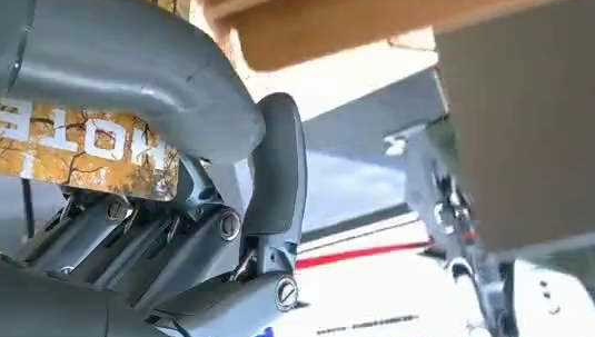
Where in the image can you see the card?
(52, 146)

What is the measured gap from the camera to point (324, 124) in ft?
10.034

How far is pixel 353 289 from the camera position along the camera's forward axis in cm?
747.4

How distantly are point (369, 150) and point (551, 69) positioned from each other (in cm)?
369.6

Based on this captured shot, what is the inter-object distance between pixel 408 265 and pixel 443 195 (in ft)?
17.573

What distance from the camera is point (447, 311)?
700.2cm

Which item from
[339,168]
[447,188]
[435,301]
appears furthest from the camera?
[435,301]

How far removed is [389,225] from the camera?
679.3cm

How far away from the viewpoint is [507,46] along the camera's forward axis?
0.292m

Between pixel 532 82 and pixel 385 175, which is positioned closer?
pixel 532 82

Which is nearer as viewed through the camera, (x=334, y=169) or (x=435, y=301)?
(x=334, y=169)

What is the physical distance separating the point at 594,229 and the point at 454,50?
0.129 metres

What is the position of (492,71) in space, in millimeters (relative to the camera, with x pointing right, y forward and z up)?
(114, 294, 57)

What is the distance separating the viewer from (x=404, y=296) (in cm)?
723.5

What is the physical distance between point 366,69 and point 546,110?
1.053ft

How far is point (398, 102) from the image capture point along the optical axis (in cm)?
301.6

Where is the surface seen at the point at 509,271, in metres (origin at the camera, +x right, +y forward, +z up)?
(0.835, 1.948, -0.412)

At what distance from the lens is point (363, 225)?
6820mm
